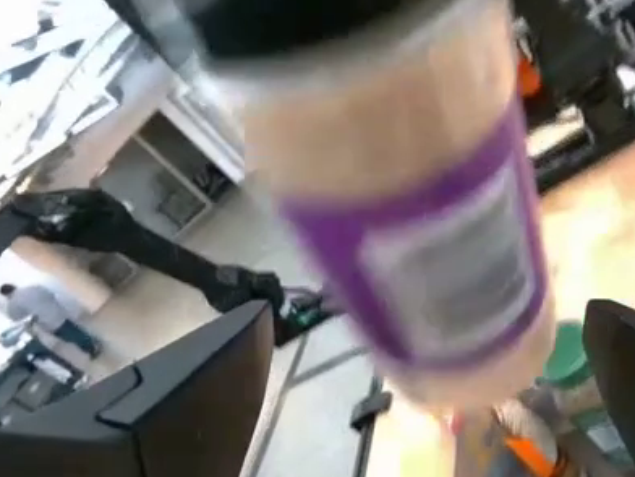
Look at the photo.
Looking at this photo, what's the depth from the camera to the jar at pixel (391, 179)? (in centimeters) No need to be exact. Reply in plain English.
Estimated at 7 cm.
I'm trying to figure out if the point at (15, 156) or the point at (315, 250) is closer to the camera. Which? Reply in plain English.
The closer one is the point at (315, 250).
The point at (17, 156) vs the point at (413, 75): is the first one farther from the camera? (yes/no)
yes
